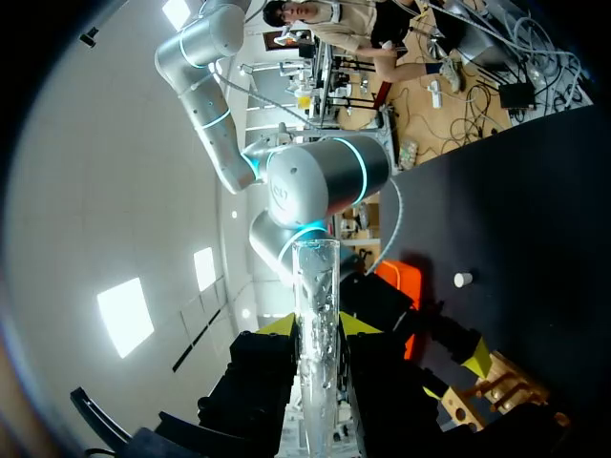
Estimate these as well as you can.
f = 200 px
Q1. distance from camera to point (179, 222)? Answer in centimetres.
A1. 221.2 cm

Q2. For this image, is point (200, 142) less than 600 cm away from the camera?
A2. Yes

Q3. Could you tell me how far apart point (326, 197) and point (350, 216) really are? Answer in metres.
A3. 3.715 m

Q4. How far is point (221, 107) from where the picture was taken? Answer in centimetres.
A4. 36.2 cm

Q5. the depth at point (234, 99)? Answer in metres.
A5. 3.636 m

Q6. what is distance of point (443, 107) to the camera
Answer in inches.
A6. 39.7 in

